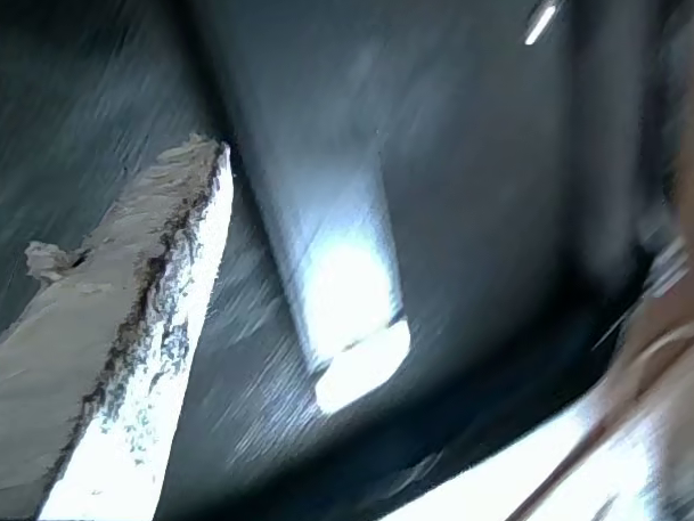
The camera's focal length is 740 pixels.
Of the surface at (693, 478) and the surface at (450, 400), the one nearer the lens is the surface at (450, 400).
The surface at (239, 82) and the surface at (450, 400) are 29.3 cm apart.
Looking at the surface at (263, 106) and the surface at (278, 367), what sits nearer the lens is the surface at (263, 106).
In the depth comparison of the surface at (239, 82) and the surface at (296, 413), the closer one is the surface at (239, 82).
Measured from the camera, the surface at (356, 136) is 32.4 cm away.
As the crow flies, the surface at (278, 367) to the surface at (356, 136) is 14.4 cm.
